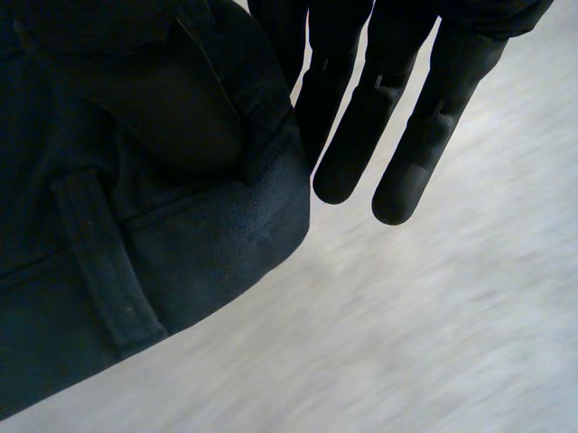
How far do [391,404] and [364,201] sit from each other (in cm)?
32.8

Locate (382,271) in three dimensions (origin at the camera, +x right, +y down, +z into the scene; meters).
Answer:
(0.161, 0.097, 0.592)

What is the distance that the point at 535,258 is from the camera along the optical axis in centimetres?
67.8

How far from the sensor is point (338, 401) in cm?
53.8

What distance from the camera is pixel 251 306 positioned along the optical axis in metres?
0.531

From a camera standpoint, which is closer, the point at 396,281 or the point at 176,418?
the point at 176,418

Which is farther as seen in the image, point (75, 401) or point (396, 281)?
point (396, 281)

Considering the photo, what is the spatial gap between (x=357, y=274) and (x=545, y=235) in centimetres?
41.3

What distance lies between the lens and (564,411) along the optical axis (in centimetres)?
63.5

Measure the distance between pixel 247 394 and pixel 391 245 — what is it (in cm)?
32.7

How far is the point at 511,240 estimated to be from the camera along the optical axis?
26.42 inches

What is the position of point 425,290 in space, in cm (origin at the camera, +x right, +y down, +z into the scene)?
(23.9, 13.3, 60.7)

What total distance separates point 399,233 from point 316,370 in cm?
26.4

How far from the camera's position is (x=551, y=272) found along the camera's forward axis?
68.2 centimetres

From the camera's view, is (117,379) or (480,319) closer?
(117,379)

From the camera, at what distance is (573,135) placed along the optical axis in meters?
0.757

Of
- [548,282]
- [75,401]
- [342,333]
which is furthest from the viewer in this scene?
[548,282]

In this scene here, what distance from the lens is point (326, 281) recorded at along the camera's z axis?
0.566 metres

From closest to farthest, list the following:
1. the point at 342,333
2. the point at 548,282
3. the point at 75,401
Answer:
1. the point at 75,401
2. the point at 342,333
3. the point at 548,282

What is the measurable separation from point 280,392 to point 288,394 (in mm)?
13

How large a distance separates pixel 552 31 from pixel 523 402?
2.567ft

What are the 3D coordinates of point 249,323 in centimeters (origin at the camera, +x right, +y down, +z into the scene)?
(-5.3, 16.3, 52.6)

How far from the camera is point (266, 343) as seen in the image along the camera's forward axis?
1.728 ft
